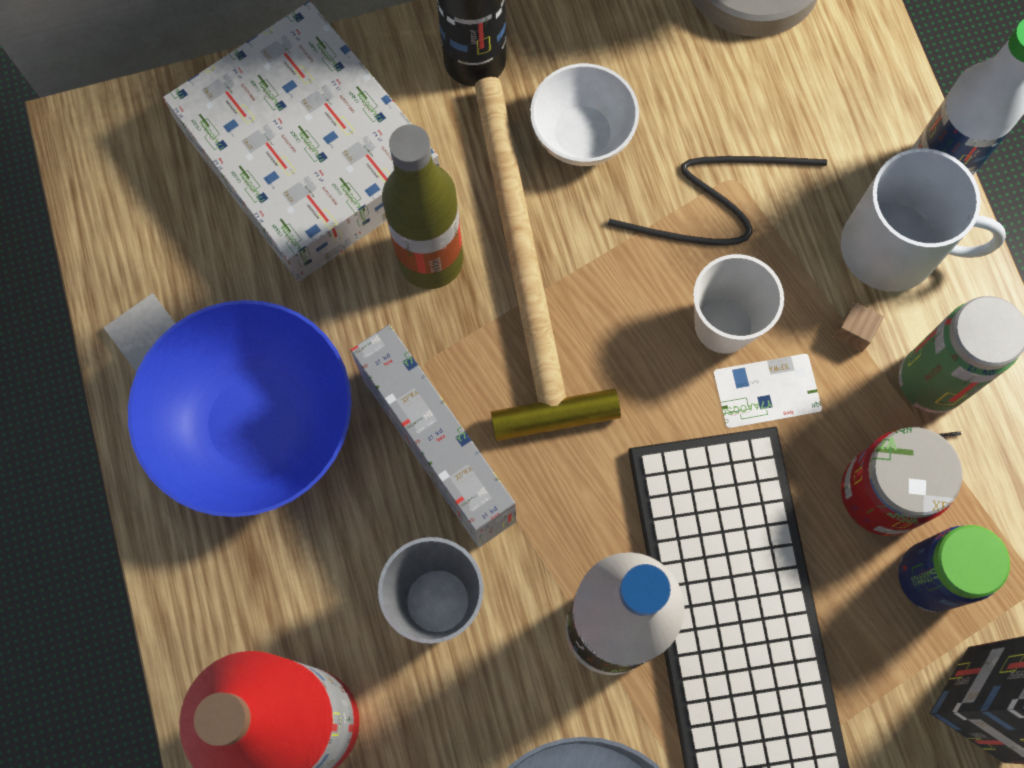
The mug seen at <919, 213> lies at a distance from point <503, 689> of about 57 cm.
The actual distance between the tile seen at <139, 329> and point <296, 117> is close to 24 cm.
The 3D distance between the bottle seen at <422, 212> and point <761, 309> comes to 32 cm.
In this image, the depth of the bottle seen at <422, 212> is roughly 98 cm.
Point <734, 736> sits 101 cm from the camera.
The distance of point <724, 691> from the cup seen at <430, 590> is about 26 cm.
